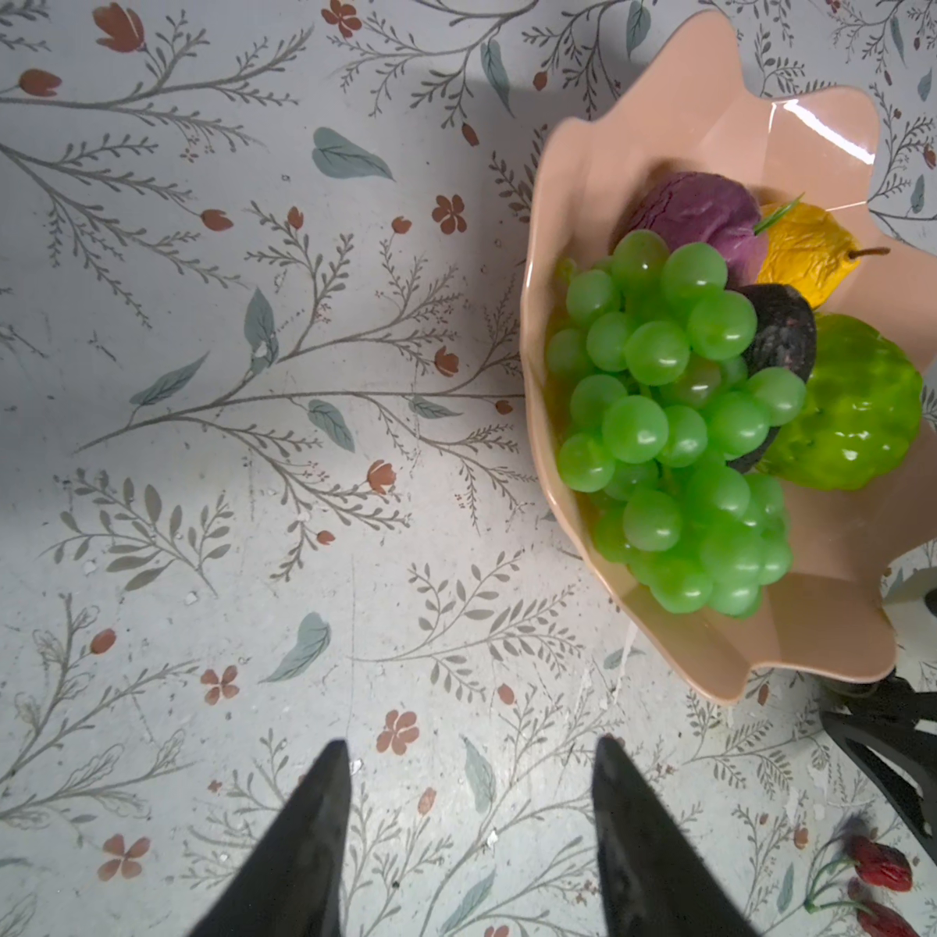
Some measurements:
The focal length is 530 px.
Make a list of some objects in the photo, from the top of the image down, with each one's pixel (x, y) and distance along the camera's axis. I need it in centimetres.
1. red flower bud: [35, 82]; 17.0 cm
2. purple wrinkled fruit: [684, 208]; 20.8 cm
3. yellow fruit: [810, 252]; 22.1 cm
4. black avocado: [785, 336]; 18.1 cm
5. green grape bunch: [664, 395]; 16.6 cm
6. green bumpy fruit: [860, 417]; 20.7 cm

